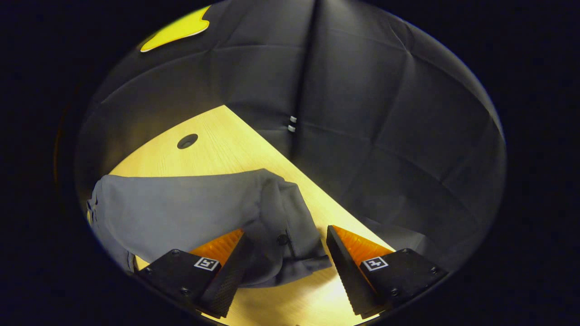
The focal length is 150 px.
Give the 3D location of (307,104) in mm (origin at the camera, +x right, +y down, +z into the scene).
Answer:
(54, -226, 422)

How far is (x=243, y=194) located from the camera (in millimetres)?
185

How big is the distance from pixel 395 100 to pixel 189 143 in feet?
1.751

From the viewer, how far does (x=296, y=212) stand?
0.545ft

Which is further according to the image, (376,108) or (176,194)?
(376,108)

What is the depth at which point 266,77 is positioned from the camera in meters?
0.366

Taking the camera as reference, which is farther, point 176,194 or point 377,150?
point 377,150

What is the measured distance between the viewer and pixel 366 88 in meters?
0.303

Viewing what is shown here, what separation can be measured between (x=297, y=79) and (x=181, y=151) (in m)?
0.423

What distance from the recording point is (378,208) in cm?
51.4

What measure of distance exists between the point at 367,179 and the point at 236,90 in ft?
1.849

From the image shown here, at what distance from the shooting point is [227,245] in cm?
9.7

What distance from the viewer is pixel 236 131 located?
288mm

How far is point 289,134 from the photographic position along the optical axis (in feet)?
1.918

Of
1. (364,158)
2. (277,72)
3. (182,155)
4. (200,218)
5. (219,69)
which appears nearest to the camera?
(200,218)

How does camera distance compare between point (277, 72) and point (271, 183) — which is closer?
point (271, 183)

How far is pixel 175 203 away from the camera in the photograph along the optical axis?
165mm

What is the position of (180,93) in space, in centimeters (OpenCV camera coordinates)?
(-29.8, -22.3, 25.4)

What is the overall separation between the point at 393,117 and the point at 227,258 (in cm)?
47.2

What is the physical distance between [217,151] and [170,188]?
0.118 meters

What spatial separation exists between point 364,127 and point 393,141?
0.342 feet

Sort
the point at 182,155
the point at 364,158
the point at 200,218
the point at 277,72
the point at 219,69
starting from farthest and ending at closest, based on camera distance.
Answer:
the point at 364,158
the point at 277,72
the point at 219,69
the point at 182,155
the point at 200,218

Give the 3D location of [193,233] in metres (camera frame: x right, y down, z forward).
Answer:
(-0.127, 0.098, 0.139)
